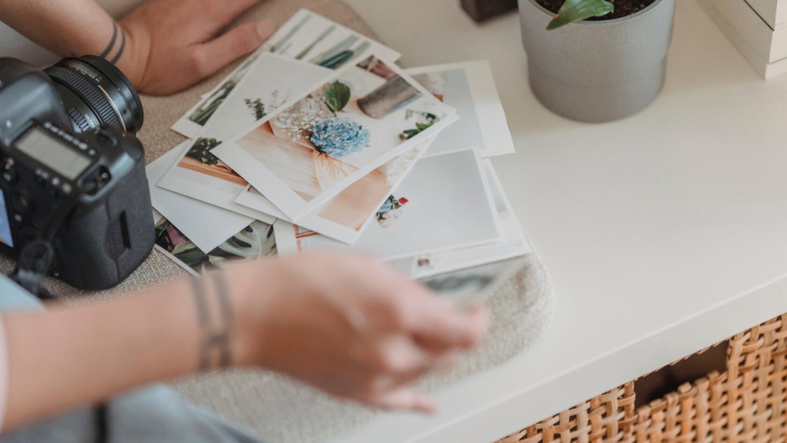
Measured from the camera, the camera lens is 33 inches away.
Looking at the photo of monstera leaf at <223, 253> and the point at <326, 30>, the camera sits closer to the photo of monstera leaf at <223, 253>.
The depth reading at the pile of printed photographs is 34 inches.
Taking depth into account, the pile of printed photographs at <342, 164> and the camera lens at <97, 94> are 7 inches apart.
